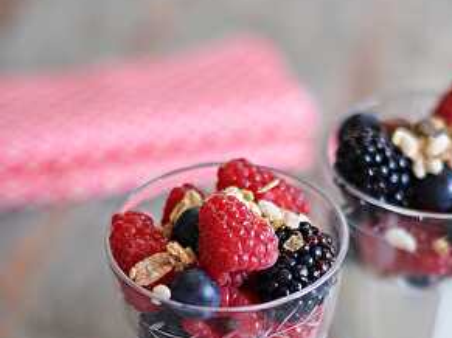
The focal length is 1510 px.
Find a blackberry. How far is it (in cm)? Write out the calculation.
Location: (297, 269)
Edge pixels: (277, 315), (316, 228)
Size in the image = sqrt((316 - 277)**2 + (315 - 228)**2) = 95 px
Real size ~ 2.9 cm
Depth = focal length * real size / size in the image = 1510 * 2.9 / 95 = 46.1 cm
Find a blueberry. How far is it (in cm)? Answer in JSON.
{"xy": [438, 191], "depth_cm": 49.0}
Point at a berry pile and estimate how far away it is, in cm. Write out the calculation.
Location: (226, 270)
Edge pixels: (123, 289), (334, 251)
Size in the image = sqrt((334 - 123)**2 + (289 - 251)**2) = 214 px
Real size ~ 6.5 cm
Depth = focal length * real size / size in the image = 1510 * 6.5 / 214 = 45.9 cm
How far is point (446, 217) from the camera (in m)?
0.487
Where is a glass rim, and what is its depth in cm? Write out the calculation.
Location: (232, 307)
Edge pixels: (107, 255), (347, 242)
Size in the image = sqrt((347 - 107)**2 + (255 - 242)**2) = 240 px
Real size ~ 7.0 cm
Depth = focal length * real size / size in the image = 1510 * 7.0 / 240 = 44.0 cm
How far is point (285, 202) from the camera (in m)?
0.480
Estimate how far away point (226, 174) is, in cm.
47.8
